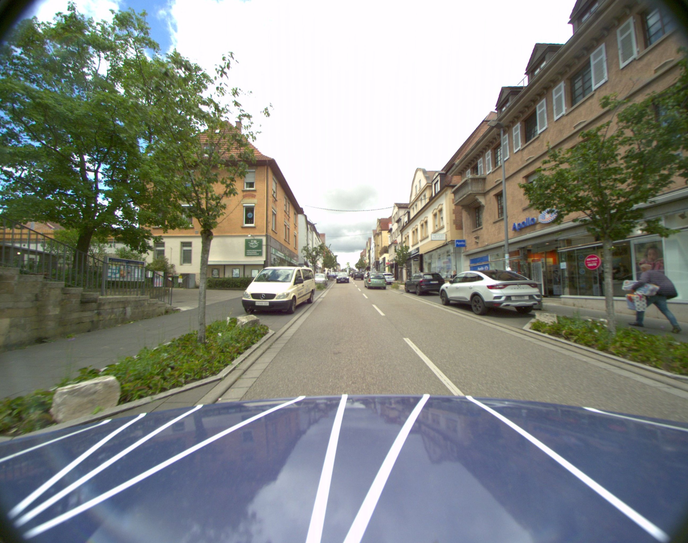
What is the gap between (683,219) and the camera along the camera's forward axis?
6800mm

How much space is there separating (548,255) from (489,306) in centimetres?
1053

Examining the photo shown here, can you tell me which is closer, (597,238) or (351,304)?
(597,238)

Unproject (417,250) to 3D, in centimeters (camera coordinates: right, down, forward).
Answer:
(904, -302, 3022)

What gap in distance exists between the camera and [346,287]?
1001 inches

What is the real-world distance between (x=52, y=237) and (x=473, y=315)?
34192 mm

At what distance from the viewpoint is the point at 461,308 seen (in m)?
11.1

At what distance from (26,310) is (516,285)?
39.6 ft

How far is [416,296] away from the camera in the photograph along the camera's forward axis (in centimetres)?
1667

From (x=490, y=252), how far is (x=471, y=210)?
3904 mm

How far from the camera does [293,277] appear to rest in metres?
10.8

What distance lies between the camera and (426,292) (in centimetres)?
1522

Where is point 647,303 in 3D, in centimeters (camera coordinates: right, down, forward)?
(726, 71, 580)

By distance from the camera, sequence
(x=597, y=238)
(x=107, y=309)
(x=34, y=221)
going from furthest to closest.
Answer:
(x=34, y=221)
(x=107, y=309)
(x=597, y=238)

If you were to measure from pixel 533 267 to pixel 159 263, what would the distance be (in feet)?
83.6

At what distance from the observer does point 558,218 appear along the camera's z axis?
553 centimetres

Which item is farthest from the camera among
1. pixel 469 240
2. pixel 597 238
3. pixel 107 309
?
pixel 469 240

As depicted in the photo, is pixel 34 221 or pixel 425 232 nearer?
pixel 34 221

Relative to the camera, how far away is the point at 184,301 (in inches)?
529

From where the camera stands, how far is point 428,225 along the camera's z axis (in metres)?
26.3

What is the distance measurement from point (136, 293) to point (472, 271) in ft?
66.7

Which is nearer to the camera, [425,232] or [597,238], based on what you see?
[597,238]

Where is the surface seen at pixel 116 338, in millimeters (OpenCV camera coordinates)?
(-5781, 1619, 6091)
